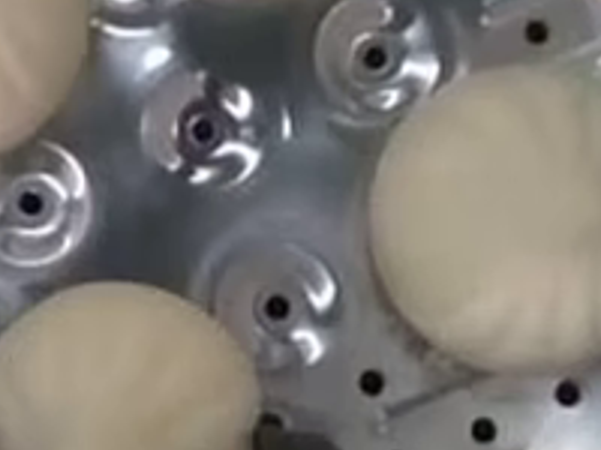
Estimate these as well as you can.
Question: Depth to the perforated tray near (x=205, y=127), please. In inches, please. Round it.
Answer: 10 in

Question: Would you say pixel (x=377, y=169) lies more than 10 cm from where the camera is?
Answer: Yes

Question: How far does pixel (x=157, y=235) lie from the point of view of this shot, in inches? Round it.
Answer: 10 in

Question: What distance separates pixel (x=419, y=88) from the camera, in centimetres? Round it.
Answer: 27 cm

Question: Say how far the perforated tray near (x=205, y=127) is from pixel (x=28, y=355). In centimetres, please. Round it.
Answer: 8 cm

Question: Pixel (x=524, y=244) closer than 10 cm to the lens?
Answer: No

